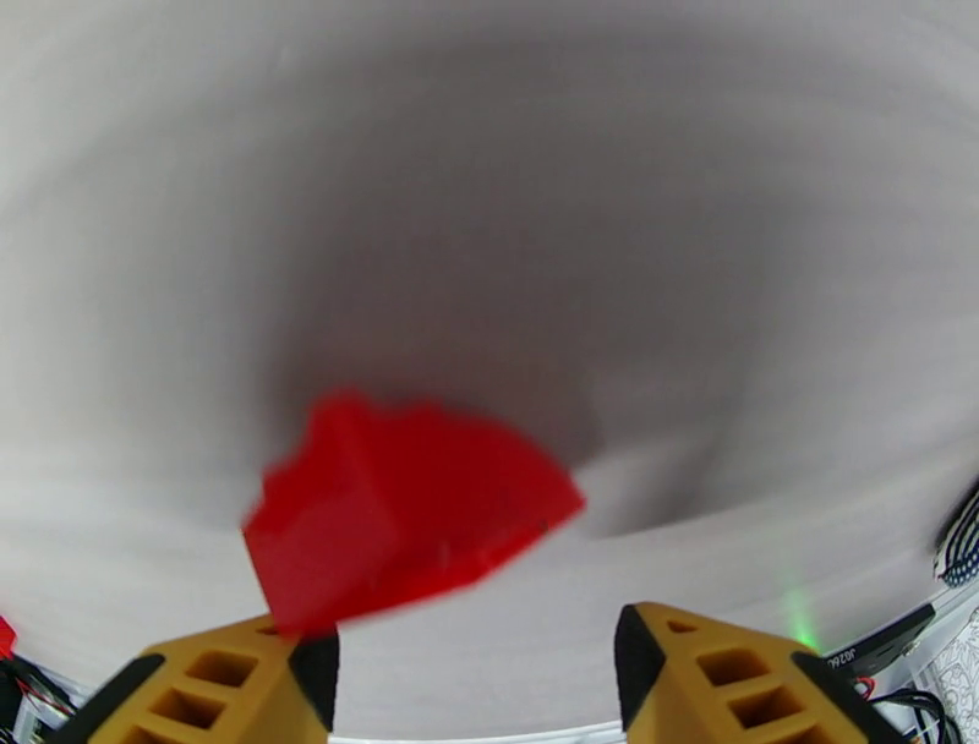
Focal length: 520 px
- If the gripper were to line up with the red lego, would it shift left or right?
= left
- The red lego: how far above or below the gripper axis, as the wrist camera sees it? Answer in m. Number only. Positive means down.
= -0.046
